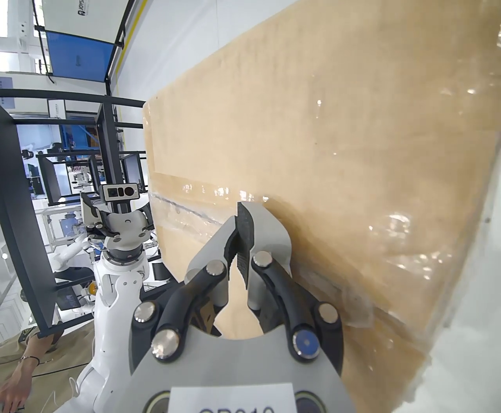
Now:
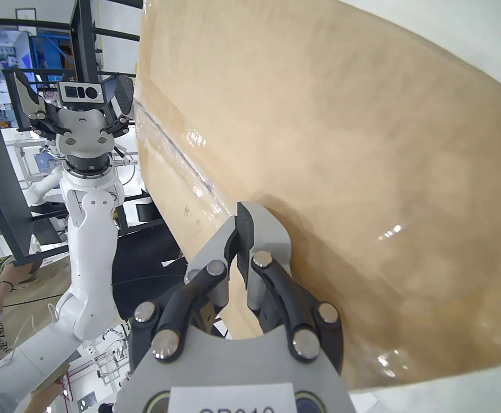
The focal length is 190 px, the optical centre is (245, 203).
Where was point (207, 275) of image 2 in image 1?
on the gripper
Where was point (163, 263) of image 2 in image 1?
hidden
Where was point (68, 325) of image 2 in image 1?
[88, 401]
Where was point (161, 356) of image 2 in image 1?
on the gripper
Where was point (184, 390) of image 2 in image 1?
on the gripper
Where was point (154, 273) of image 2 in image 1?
hidden
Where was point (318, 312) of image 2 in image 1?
on the gripper
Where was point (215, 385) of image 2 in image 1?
on the gripper
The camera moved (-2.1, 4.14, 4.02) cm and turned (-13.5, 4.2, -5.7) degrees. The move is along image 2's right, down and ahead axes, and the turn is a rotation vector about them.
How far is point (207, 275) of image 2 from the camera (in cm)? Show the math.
Same point in image 1: it moves with the camera, so can't triangulate
Depth ≈ 7.6 cm
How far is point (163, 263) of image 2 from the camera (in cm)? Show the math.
Same point in image 1: hidden, so can't triangulate
Depth ≈ 84.6 cm
